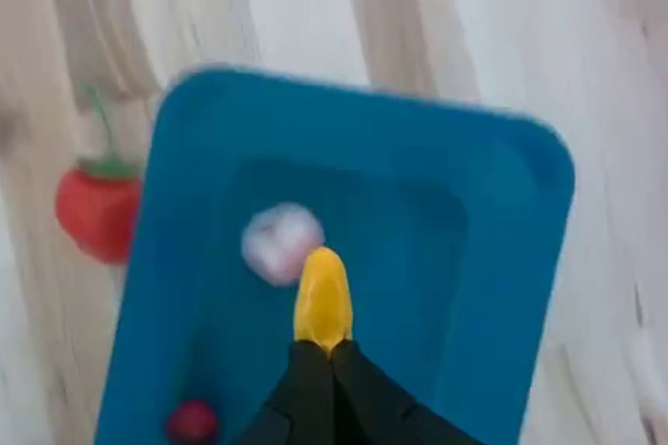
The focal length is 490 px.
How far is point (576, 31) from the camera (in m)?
0.205
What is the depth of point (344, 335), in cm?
10.8
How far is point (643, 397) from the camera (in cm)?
20.1
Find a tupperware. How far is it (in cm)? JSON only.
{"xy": [456, 273], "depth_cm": 20.8}
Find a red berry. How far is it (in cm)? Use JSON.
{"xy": [191, 424], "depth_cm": 21.1}
